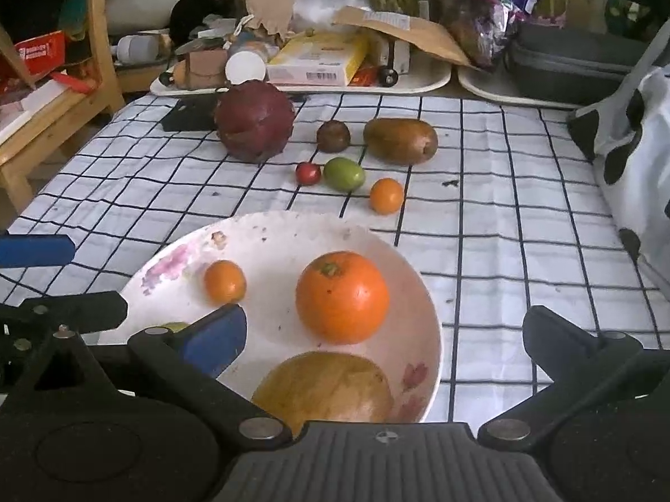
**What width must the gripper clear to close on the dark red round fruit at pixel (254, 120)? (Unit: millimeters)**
Approx. 77 mm.

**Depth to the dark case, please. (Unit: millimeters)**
Approx. 408 mm.

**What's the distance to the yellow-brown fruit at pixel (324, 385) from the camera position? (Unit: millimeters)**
Approx. 163 mm.

